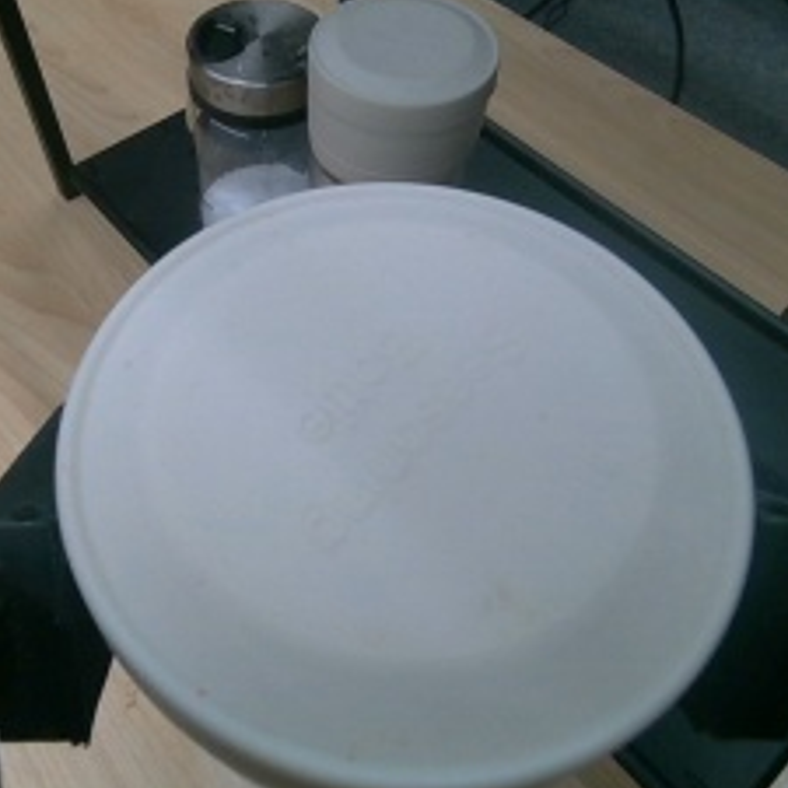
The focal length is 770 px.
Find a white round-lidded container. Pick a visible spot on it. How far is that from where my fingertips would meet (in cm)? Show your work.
Where the fingertips would meet: pixel (347, 425), depth: about 11.2 cm
White round-lidded container: pixel (404, 50), depth: about 21.8 cm
Ahead = object depth - fingertip depth = 21.8 - 11.2 = 10.6 cm
Right of the fingertips: about 2.5 cm
Down from the fingertips: about -10.1 cm
Distance = sqrt(ahead^2 + right^2 + down^2) = sqrt(10.6^2 + 2.5^2 + (-10.1)^2) = 14.9 cm
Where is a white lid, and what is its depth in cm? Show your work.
Pixel: (404, 471)
Opposite edges: (57, 488), (751, 488)
Apparent size = 751 - 57 = 694 px
Real size: about 6.4 cm
Distance = focal length * real size / apparent size = 770 * 6.4 / 694 = 7.1 cm
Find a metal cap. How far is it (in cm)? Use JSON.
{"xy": [246, 36], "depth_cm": 27.5}
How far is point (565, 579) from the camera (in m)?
0.066
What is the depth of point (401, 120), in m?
0.215
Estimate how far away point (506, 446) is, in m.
0.073
